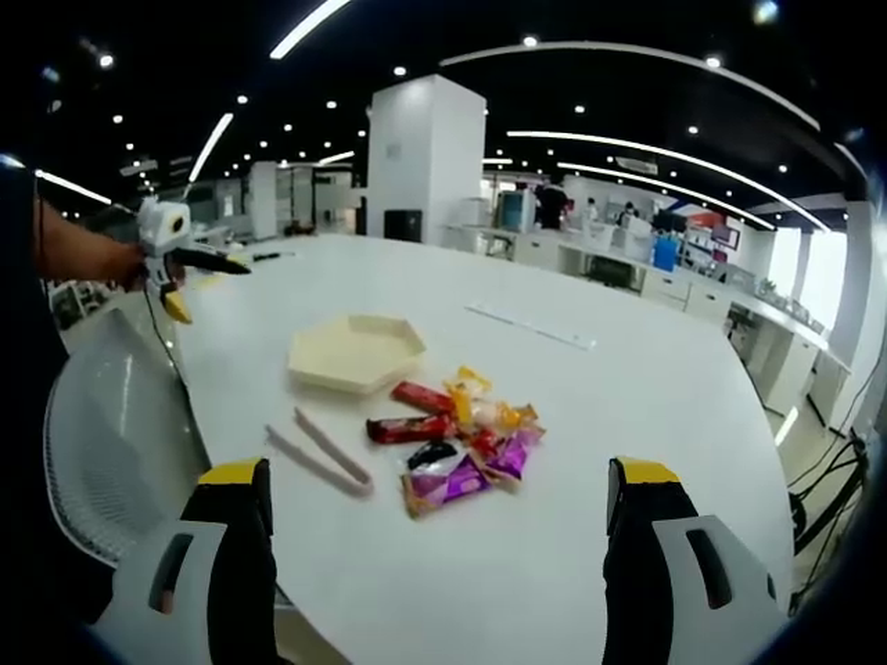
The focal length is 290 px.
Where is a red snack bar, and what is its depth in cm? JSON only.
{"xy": [395, 430], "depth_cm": 30.0}
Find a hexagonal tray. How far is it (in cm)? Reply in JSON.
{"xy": [352, 353], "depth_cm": 45.3}
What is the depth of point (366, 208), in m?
3.457
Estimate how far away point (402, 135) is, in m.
2.796
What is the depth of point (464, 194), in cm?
329.0
